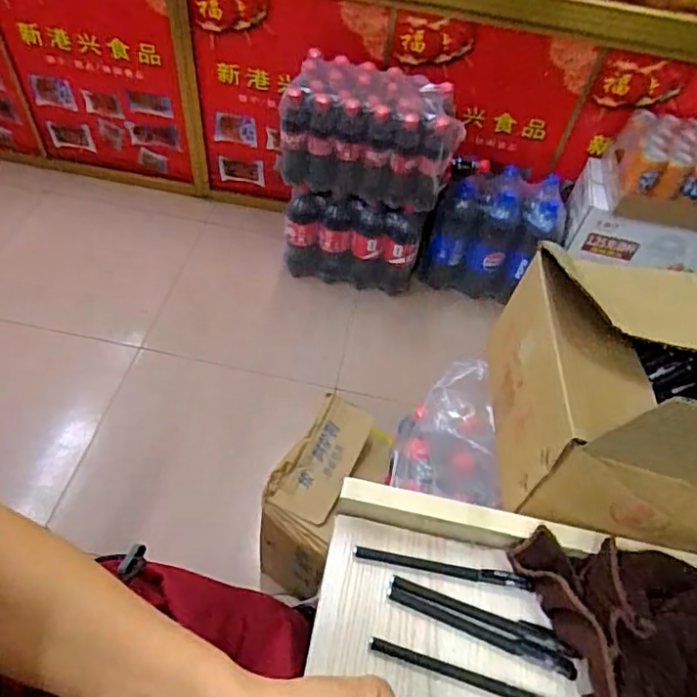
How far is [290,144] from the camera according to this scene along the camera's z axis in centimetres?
118.4

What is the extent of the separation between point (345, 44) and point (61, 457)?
1.06 m

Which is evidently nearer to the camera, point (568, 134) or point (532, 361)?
point (532, 361)

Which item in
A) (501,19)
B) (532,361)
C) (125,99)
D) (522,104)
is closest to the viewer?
(532,361)

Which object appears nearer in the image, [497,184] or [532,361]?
[532,361]

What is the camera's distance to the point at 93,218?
1527mm

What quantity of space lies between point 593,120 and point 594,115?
0.01m

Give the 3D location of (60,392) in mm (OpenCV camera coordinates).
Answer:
(-647, 99, 1247)

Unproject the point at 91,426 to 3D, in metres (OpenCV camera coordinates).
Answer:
(-0.555, 0.169, 1.200)

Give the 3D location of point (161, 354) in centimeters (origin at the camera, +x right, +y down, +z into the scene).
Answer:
(-44.5, 1.4, 133.0)

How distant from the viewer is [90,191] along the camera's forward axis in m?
1.57

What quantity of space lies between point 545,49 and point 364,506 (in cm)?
112.4

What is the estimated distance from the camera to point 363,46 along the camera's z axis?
1232mm

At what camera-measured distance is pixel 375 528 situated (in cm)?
45.4

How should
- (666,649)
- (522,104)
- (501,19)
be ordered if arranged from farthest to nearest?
(522,104)
(501,19)
(666,649)

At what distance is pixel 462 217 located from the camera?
136.5 cm

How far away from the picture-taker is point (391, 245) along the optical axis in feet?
4.47

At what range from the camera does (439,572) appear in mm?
434

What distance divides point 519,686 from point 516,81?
1.21 metres

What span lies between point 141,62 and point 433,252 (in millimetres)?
834

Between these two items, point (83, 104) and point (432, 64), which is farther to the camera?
point (83, 104)

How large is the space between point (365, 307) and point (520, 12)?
0.72 metres

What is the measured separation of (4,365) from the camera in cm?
125.4
